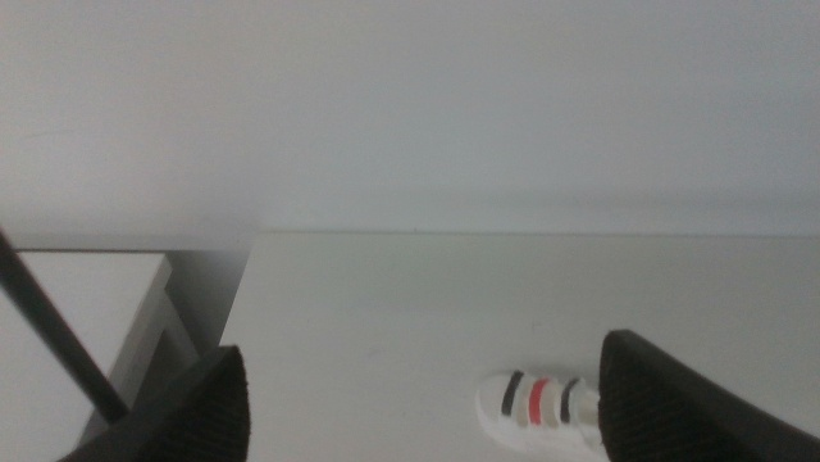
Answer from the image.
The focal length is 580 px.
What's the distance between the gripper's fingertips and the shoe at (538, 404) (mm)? 365 mm
